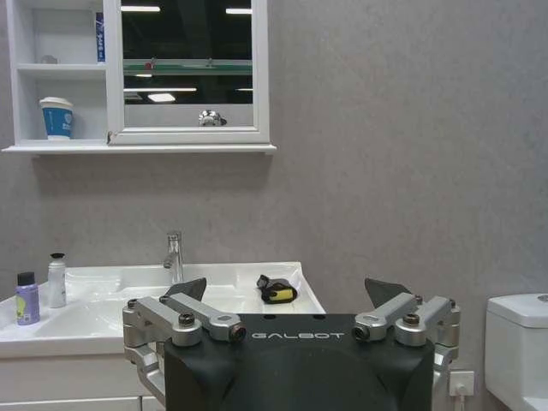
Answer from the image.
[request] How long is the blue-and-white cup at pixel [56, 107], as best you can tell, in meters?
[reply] 0.123 m end to end.
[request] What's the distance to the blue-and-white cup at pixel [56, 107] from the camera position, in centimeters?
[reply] The depth is 100.1 cm.
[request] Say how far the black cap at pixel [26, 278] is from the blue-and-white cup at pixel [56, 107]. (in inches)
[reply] Looks like 20.6 in.
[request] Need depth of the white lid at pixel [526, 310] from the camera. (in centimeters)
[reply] Approximately 107.2 cm.
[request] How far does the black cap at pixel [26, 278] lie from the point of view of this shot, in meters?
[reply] I'd estimate 0.790 m.
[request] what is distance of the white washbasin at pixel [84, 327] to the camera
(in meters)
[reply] Its depth is about 0.908 m.
